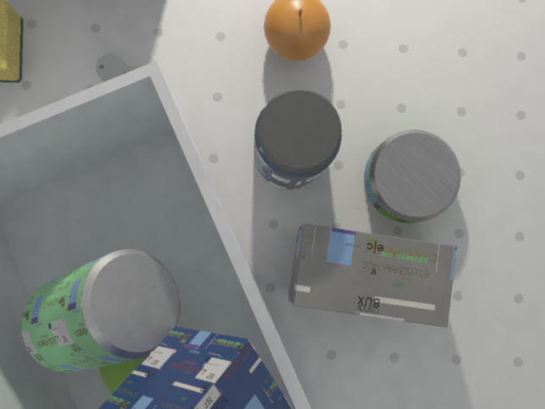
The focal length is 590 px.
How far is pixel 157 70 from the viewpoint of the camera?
39.9 cm

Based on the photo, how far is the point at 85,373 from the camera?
0.542m

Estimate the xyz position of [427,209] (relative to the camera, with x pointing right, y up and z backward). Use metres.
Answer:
(0.141, -0.004, -0.535)

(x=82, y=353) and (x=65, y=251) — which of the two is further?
(x=65, y=251)

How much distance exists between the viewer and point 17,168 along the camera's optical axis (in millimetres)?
470

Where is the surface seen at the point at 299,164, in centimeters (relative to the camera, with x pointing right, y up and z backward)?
(2.1, 3.1, -45.8)

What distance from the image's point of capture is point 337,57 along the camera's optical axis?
1.903ft

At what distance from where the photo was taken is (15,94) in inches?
22.22

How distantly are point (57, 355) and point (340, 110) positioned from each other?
1.088 ft

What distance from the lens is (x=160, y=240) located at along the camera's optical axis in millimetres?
555

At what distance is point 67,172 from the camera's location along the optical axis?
546 mm

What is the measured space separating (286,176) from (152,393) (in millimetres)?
202

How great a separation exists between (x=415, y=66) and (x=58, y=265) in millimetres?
389

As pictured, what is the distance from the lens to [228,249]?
391 mm

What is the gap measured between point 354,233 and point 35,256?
292mm

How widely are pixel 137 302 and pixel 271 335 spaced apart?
0.093 meters

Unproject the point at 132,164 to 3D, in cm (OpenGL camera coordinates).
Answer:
(-13.1, 3.8, -56.0)

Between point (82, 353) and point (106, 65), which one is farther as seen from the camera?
point (106, 65)

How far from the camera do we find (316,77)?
577 mm

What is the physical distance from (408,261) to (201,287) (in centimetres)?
19.1
